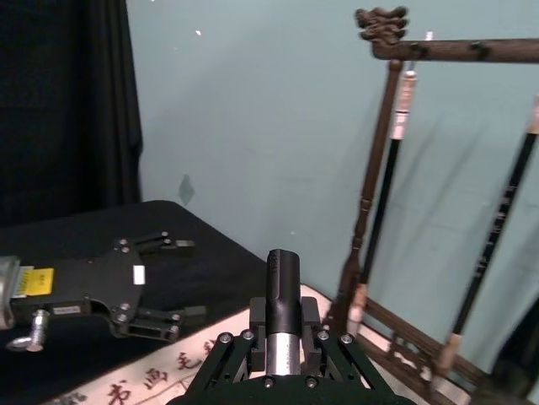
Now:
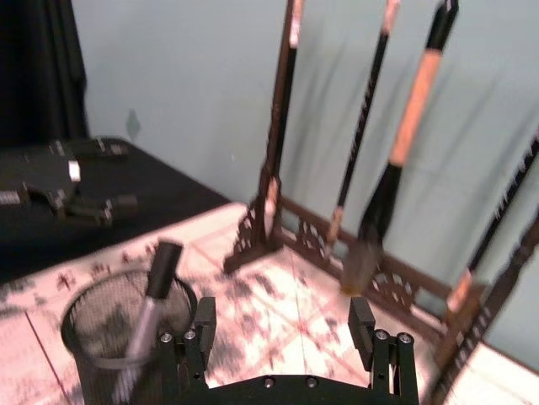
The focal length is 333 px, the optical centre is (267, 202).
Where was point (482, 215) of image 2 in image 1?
out of view
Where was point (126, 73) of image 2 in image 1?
[182, 139]
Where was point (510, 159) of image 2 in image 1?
out of view
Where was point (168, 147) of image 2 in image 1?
[221, 213]
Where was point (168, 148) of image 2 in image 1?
[222, 215]
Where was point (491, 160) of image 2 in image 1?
out of view
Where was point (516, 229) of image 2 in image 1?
out of view
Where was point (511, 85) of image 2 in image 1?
out of view
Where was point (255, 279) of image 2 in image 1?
hidden
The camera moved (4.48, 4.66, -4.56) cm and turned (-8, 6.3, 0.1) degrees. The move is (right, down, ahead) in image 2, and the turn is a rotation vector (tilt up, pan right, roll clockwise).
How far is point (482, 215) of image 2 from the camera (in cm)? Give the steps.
In image 1: out of view, so can't triangulate
Estimated depth ≈ 34.6 cm
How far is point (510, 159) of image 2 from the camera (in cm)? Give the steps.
In image 1: out of view, so can't triangulate
Estimated depth ≈ 31.8 cm
